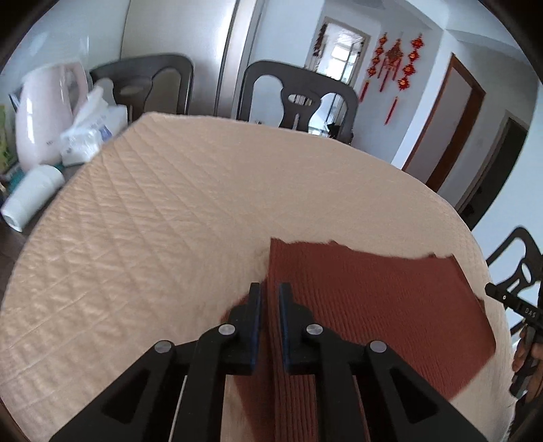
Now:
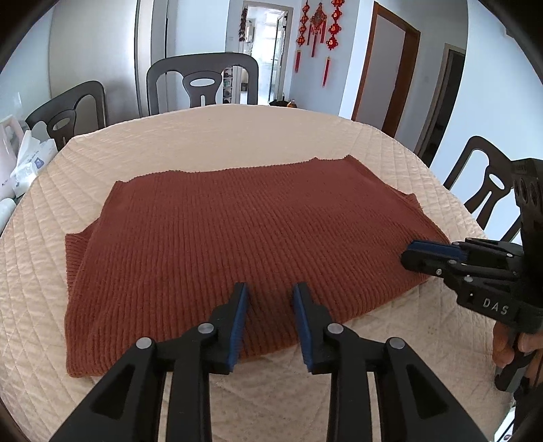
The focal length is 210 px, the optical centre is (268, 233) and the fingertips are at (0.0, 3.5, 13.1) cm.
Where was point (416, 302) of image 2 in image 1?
[473, 387]
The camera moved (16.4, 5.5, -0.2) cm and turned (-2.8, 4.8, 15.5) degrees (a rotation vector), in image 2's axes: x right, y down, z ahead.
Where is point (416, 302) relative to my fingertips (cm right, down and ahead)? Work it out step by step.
Same point in image 1: (473, 387)
Lens distortion: too large to triangulate
Depth by eye ≈ 14.2 cm
Right of the camera ≈ 12.9 cm
Down from the camera ≈ 5.9 cm
From the fingertips = (right, down, depth) − fingertips = (12.9, 5.9, 14.2) − (0.0, 3.5, 13.1) = (12.9, 2.4, 1.1) cm
Between the fingers? no
